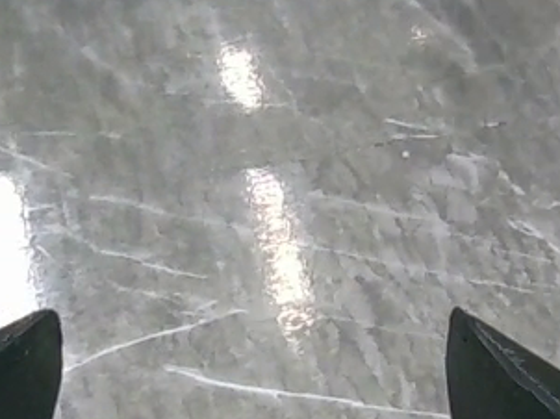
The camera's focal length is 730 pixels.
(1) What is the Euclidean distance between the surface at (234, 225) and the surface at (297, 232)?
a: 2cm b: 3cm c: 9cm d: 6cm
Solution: b
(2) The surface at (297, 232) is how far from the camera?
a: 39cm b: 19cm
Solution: a
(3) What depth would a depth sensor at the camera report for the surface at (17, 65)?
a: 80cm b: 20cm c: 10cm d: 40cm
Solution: d
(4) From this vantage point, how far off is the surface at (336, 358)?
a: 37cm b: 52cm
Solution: a
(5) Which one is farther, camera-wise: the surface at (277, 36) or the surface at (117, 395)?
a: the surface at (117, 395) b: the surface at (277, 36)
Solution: b
